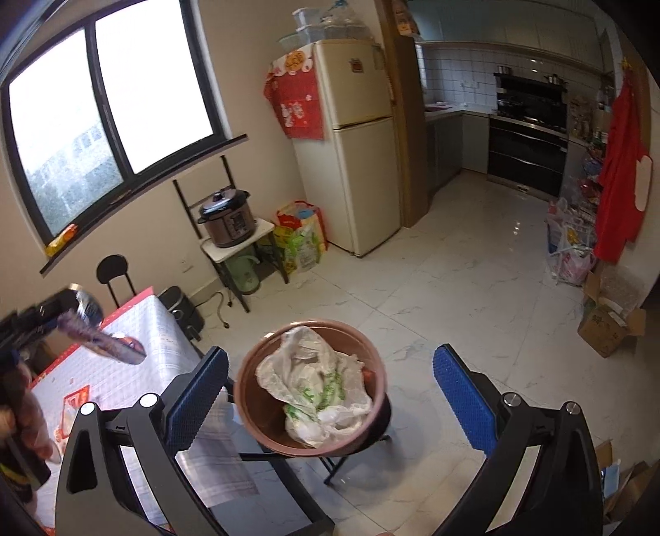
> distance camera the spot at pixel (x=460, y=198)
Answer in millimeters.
2107 mm
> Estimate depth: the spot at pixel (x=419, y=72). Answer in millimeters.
1241 mm
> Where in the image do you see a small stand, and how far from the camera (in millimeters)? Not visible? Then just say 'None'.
(x=224, y=253), 1271 mm
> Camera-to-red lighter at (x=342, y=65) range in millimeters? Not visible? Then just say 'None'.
None
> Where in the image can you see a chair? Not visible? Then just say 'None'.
(x=114, y=272)
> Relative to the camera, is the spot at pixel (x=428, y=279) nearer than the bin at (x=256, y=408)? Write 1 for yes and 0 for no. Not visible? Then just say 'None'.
0
